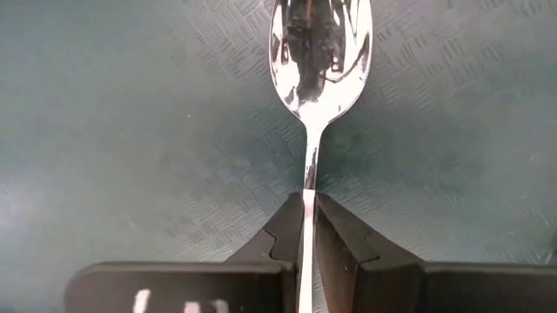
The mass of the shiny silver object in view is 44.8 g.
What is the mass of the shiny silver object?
The mass of the shiny silver object is 44.8 g.
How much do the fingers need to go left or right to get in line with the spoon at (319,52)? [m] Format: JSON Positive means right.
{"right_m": 0.002}
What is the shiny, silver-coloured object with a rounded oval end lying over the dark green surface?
A metal spoon
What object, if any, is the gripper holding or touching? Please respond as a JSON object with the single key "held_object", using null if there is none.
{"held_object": "spoon"}
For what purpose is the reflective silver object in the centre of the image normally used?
Eating or stirring food
